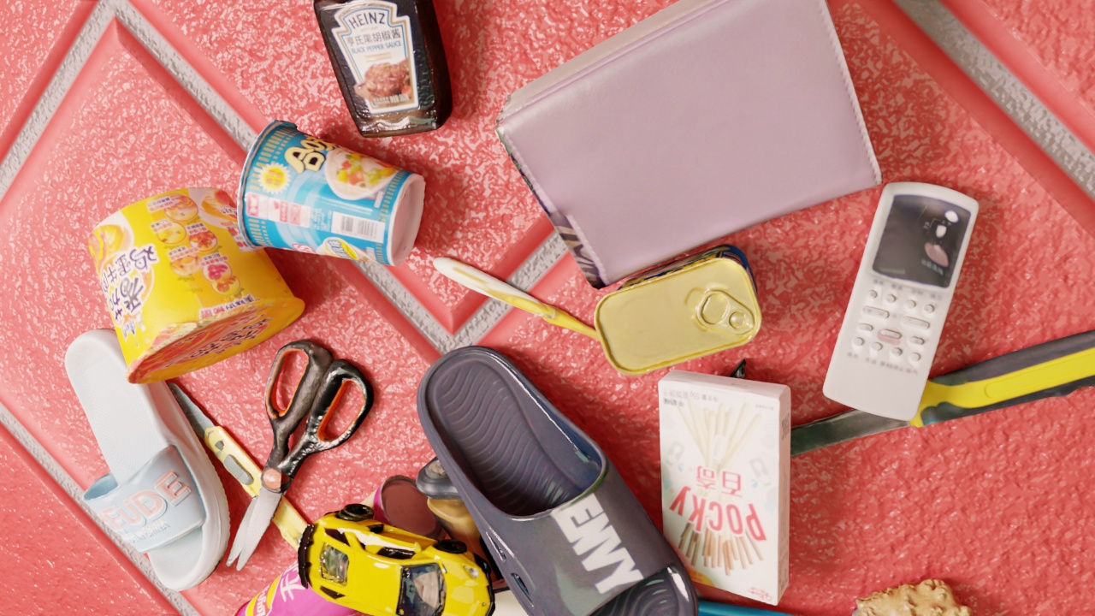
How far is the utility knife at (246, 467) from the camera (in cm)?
70.1
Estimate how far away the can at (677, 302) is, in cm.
52.8
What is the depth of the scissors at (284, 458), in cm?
66.9
